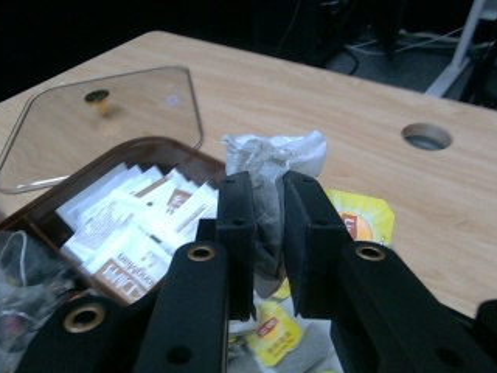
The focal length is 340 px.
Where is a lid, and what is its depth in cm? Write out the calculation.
Location: (83, 117)
Edges: (3, 149), (195, 98)
Size in the image = sqrt((195 - 3)^2 + (149 - 98)^2) = 199 px
True size ≈ 25.6 cm
Distance = focal length * true size / size in the image = 340 * 25.6 / 199 = 43.7 cm
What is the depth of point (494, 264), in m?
0.249
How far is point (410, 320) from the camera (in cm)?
5.2
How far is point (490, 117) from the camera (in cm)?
37.5
